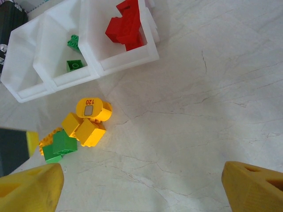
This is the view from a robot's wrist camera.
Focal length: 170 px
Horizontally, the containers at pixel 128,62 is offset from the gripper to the left.
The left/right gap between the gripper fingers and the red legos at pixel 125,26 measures 2.8 cm left.
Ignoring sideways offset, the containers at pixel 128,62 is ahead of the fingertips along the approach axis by 23.9 cm.
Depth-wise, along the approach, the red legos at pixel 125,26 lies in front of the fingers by 27.8 cm.
